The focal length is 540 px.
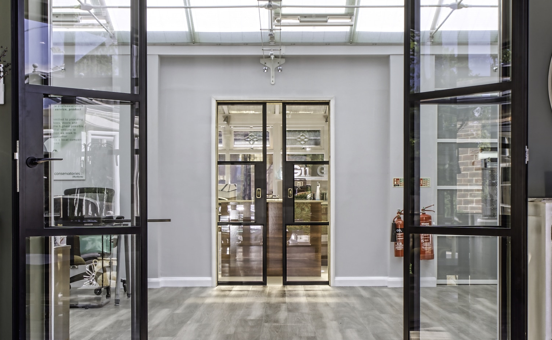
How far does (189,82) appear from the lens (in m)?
6.93

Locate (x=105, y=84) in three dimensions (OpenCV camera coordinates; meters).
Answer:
(-1.04, -0.53, 3.45)

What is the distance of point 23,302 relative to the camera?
3.21 meters

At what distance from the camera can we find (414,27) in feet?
11.0

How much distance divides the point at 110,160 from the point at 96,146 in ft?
0.39

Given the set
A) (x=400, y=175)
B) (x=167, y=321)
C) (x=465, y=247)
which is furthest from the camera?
(x=400, y=175)

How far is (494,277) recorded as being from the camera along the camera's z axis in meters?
3.02

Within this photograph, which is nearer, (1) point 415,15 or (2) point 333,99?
(1) point 415,15

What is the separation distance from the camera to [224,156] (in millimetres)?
7148

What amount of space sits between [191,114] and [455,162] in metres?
4.39

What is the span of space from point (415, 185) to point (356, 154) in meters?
3.46

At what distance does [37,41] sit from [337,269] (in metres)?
4.49

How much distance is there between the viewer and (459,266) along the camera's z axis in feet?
10.3

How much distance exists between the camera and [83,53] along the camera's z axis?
3.42 m

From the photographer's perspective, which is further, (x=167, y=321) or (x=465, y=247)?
(x=167, y=321)

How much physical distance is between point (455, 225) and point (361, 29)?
384cm

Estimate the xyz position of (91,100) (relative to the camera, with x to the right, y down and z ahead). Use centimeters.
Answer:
(-110, -42, 341)

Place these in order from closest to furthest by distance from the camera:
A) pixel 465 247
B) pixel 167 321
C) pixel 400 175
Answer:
pixel 465 247, pixel 167 321, pixel 400 175

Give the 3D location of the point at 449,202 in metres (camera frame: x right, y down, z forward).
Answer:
(1.05, 0.20, 3.16)

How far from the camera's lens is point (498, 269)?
3.00 meters

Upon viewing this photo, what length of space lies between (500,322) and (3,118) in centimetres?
321

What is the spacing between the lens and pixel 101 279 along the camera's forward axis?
135 inches

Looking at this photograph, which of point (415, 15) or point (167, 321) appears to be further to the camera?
point (167, 321)
